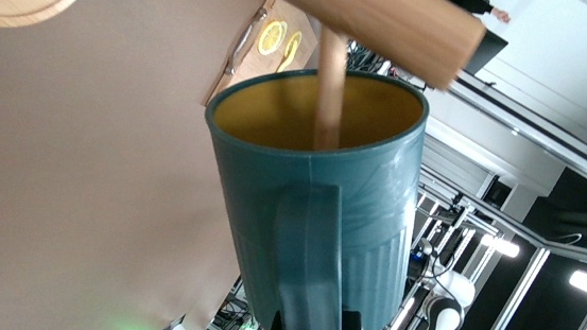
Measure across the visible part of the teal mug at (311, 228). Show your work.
Actual span ~ 6.8 cm
Opposite edges: (235, 245), (416, 205)
Span in pixels = sqrt((416 - 235)**2 + (245 - 205)**2) = 185 px
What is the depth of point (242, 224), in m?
0.144
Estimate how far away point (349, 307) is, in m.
0.160
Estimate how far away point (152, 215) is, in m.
0.705
